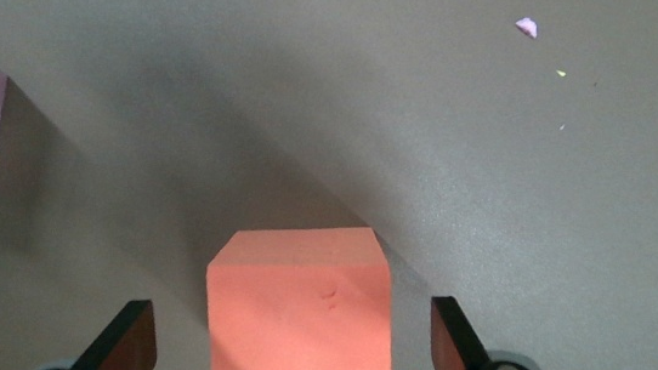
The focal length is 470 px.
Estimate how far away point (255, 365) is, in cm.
16.0
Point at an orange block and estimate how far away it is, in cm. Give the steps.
Location: (299, 297)
Edges: (209, 326), (390, 324)
Span in pixels = √((390 − 209)² + (326 − 324)²) = 181 px
True span ≈ 6.2 cm
Distance = focal length × true span / span in pixels = 470 × 6.2 / 181 = 16.1 cm
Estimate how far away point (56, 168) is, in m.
0.219
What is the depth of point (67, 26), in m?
0.219
